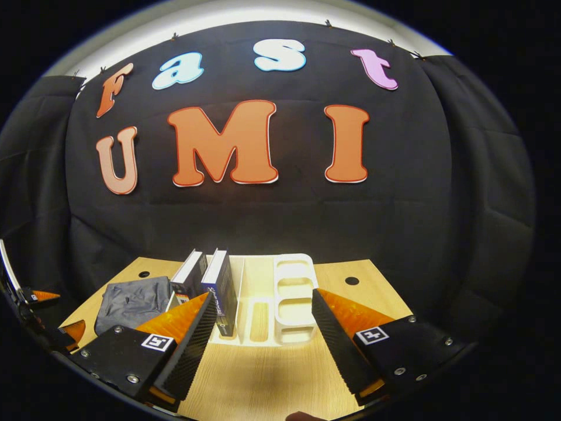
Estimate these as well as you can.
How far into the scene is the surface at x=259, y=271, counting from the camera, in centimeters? 52.5 cm.
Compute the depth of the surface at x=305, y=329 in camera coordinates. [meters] 0.344 m.
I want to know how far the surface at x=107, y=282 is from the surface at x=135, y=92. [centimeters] 102.3 cm.
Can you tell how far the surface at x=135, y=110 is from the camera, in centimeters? 45.0 cm.
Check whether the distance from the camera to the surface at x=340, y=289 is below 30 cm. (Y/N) N.
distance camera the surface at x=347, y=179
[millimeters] 599 mm.
